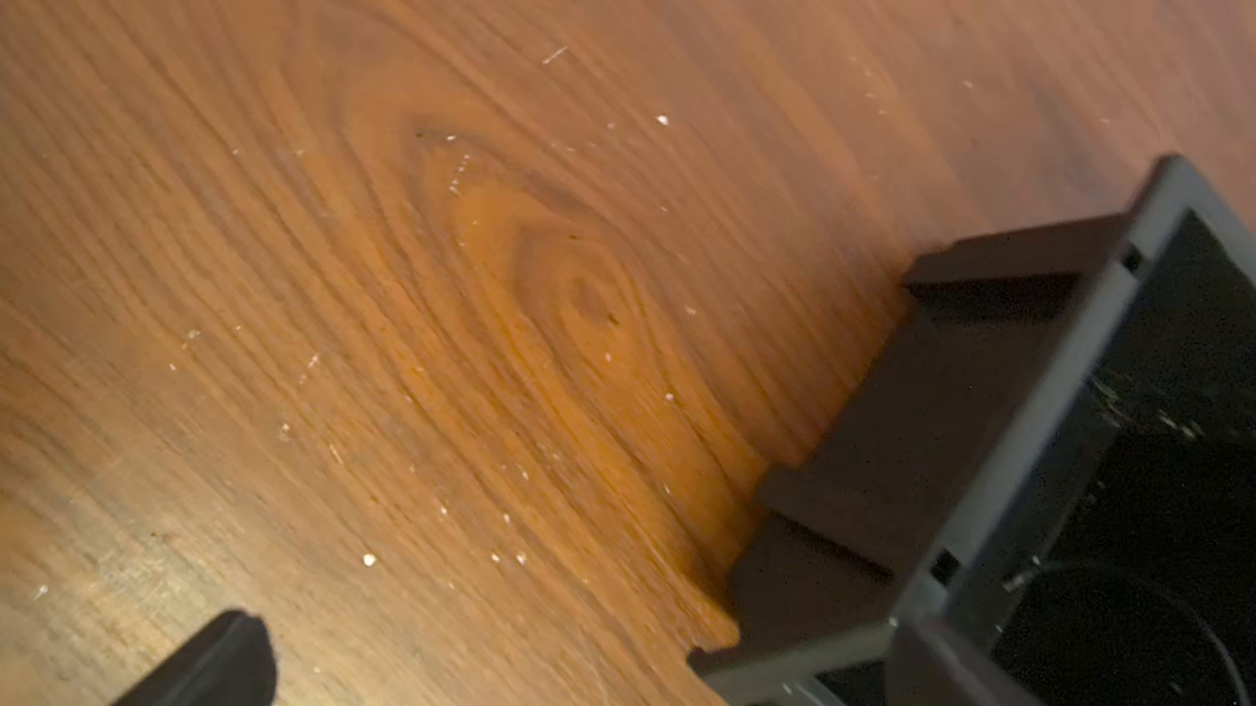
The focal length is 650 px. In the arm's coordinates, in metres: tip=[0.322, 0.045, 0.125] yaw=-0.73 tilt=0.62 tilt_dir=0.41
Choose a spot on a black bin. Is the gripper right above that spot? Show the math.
Black bin: at (1055, 573)
Going straight down, the gripper lands at: (468, 467)
Error right in the picture ≈ 0.210 m
Error up in the picture ≈ -0.043 m
Picture right, in the arm's axes = (cos(yaw), sin(yaw)) = (cos(-0.73), sin(-0.73)) = (0.745, -0.667)
Picture up, in the arm's axes = (-sin(yaw), cos(yaw)) = (0.667, 0.745)
Move = error right × picture right + error up × picture up = 0.210 × (0.745, -0.667) + (-0.043) × (0.667, 0.745) = (0.128, -0.172) m
Target = tip + move = (0.322, 0.045) + (0.128, -0.172) = (0.450, -0.127) m
Length of the move = √(0.128² + (-0.172)²) = 0.214 m
Lined up (within 0.02 m)? 0.214 ≥ 0.02, so no
